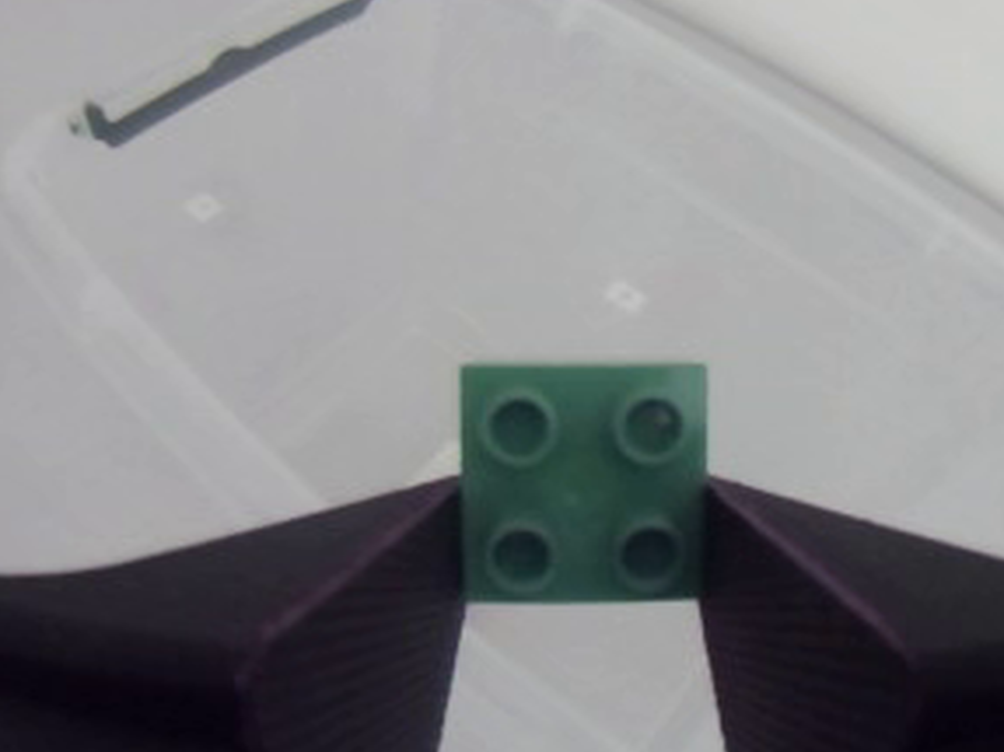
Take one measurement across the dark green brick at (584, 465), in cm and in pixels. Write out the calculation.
Physical span ≈ 3.1 cm
Edge pixels: (584, 365), (584, 603)
Span in pixels = 603 - 365 = 238 px
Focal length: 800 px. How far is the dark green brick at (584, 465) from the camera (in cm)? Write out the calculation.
Depth = focal length × physical span / span in pixels = 800 × 3.1 / 238 = 10.4 cm
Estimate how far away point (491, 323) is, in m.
0.377
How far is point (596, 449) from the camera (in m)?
0.099
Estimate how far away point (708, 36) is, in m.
0.598
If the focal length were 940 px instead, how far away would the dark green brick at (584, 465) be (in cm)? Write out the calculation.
Depth = focal length × physical span / span in pixels = 940 × 3.1 / 238 = 12.2 cm
